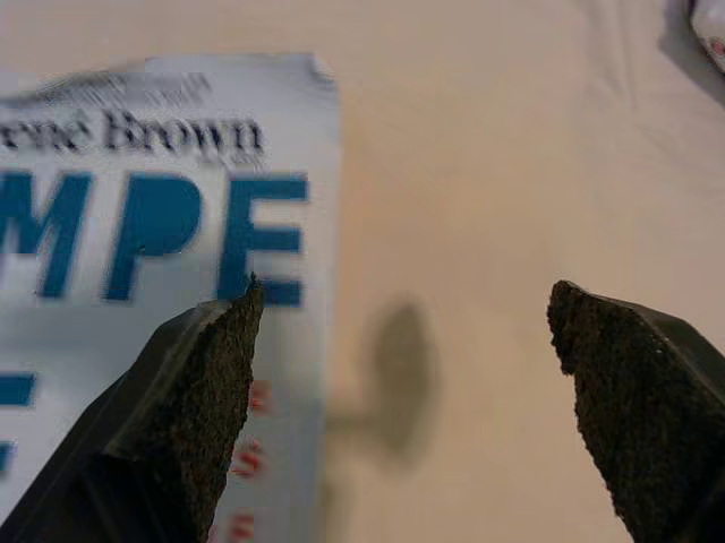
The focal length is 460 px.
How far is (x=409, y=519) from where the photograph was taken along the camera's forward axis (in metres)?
0.11

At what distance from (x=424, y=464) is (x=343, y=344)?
36 mm

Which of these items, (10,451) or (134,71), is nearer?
(10,451)

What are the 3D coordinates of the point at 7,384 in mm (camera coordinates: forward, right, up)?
(100, -79, -27)

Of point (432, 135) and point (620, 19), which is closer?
point (432, 135)

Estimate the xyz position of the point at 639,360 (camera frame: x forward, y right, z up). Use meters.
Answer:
(0.072, 0.043, -0.015)

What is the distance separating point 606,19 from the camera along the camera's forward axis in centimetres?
18.0

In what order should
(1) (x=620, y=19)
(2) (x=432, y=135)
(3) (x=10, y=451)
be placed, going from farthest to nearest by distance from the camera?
(1) (x=620, y=19)
(2) (x=432, y=135)
(3) (x=10, y=451)

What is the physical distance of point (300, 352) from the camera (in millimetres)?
110

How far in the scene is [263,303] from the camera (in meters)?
0.11

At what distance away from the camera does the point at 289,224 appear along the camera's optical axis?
0.385ft

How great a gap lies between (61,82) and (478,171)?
0.12 meters

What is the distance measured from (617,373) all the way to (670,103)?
14.4 centimetres

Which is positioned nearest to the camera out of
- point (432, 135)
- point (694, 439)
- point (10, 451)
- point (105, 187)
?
point (694, 439)

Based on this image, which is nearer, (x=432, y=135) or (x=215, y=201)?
(x=215, y=201)

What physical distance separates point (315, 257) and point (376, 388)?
0.04 m

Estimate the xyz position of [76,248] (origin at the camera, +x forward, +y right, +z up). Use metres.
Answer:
(0.111, -0.071, 0.004)

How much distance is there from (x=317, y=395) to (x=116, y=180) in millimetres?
75

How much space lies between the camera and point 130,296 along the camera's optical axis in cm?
10.9

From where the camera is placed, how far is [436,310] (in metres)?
0.13

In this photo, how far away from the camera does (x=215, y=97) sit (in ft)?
0.41

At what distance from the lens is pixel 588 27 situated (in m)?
0.18

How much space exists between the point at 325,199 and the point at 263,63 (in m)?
0.05
